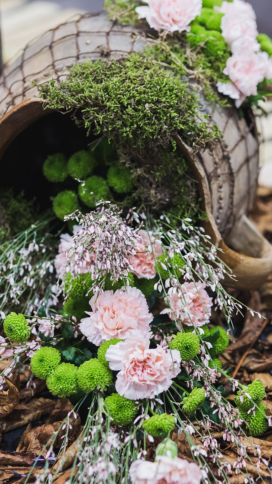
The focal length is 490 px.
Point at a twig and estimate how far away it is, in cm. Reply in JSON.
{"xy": [249, 349], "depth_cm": 54.9}
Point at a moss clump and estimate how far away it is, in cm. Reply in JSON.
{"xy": [131, 101], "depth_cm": 45.3}
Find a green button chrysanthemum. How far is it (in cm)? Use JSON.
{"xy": [253, 393], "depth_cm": 41.5}
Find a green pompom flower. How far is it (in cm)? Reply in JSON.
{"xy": [257, 422], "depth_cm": 42.0}
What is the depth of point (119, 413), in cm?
39.1
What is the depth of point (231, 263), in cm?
51.1
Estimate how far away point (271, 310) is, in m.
0.610
